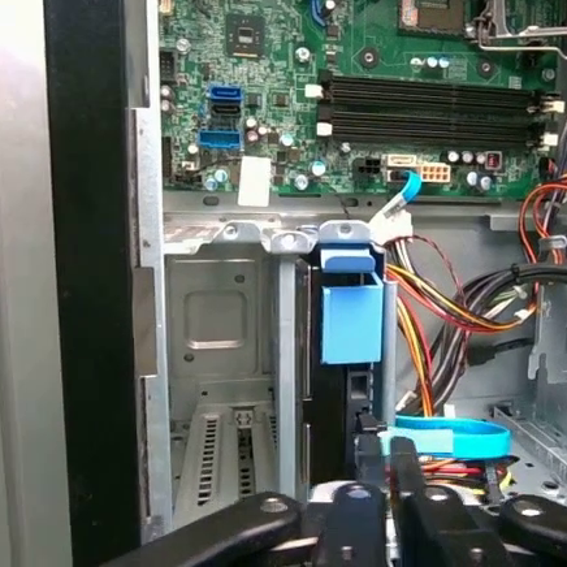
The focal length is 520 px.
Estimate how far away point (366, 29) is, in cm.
29.9
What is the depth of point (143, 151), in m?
0.142
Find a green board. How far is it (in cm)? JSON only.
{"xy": [202, 8], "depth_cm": 27.1}
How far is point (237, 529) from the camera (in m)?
0.093
